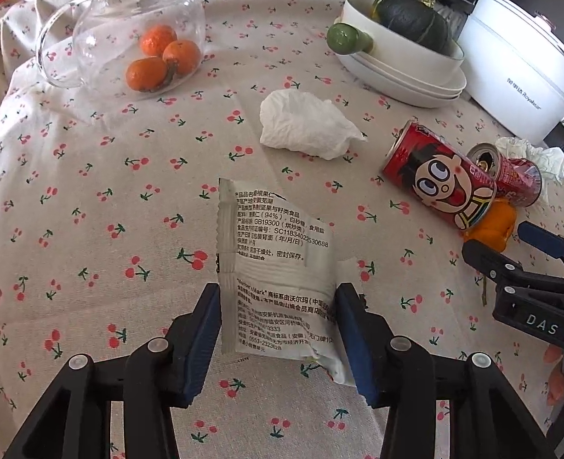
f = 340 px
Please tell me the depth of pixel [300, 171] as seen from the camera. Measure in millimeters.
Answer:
203
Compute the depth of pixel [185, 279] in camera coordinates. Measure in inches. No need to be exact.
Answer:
6
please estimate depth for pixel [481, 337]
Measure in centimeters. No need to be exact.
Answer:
16
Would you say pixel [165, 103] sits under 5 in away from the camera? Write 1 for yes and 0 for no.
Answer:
0
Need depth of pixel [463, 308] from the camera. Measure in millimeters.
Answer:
170
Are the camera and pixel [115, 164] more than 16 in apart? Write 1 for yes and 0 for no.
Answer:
0
